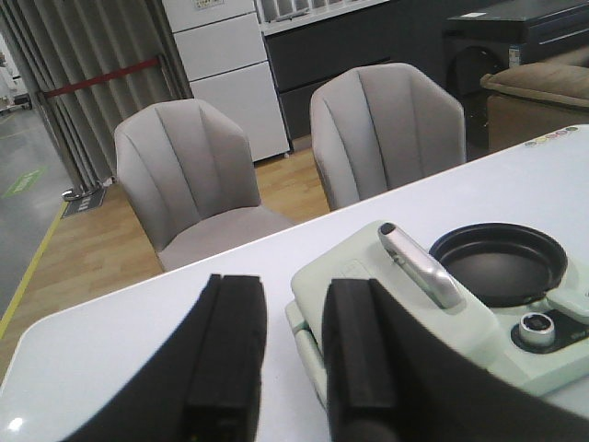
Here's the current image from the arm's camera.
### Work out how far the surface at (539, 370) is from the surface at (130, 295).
I'd say 69.3 cm.

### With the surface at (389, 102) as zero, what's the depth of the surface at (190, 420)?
Just about -134.6 cm.

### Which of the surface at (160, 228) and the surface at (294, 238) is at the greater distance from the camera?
I think the surface at (160, 228).

